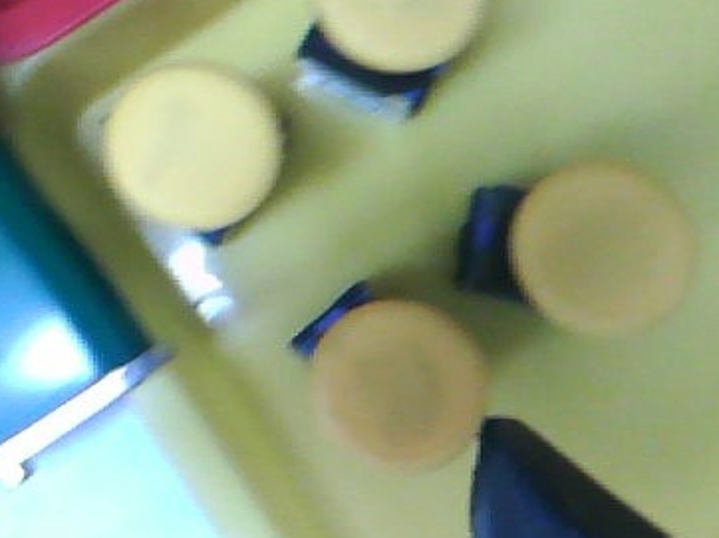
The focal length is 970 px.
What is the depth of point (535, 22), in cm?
28.2
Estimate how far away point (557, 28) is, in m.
0.282
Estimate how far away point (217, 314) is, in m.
0.276
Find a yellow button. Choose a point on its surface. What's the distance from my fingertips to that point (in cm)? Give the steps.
Where the fingertips would meet: pixel (241, 499), depth ≈ 11.7 cm
Yellow button: pixel (398, 370), depth ≈ 21.3 cm
Ahead = object depth − fingertip depth = 21.3 − 11.7 = 9.6 cm
Right of the fingertips ≈ 3.5 cm
Down from the fingertips ≈ -0.2 cm
Total distance = √(ahead² + right² + down²) = √(9.6² + 3.5² + (-0.2)²) = 10.2 cm
